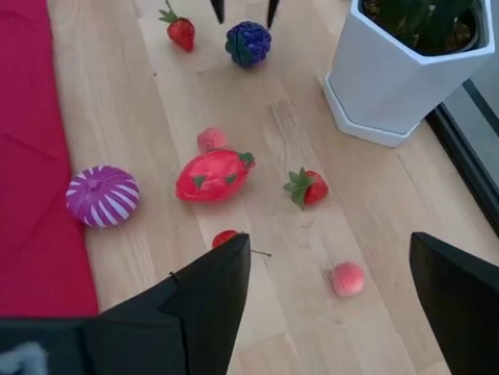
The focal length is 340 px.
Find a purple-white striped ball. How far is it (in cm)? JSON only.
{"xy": [102, 193], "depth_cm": 27.6}
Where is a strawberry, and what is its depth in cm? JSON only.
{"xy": [308, 188], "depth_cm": 32.8}
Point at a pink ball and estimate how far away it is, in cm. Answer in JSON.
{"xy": [347, 272], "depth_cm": 30.6}
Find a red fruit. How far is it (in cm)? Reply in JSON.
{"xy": [215, 173], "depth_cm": 29.8}
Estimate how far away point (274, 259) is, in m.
0.318
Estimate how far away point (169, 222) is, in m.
0.315
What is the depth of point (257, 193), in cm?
34.4
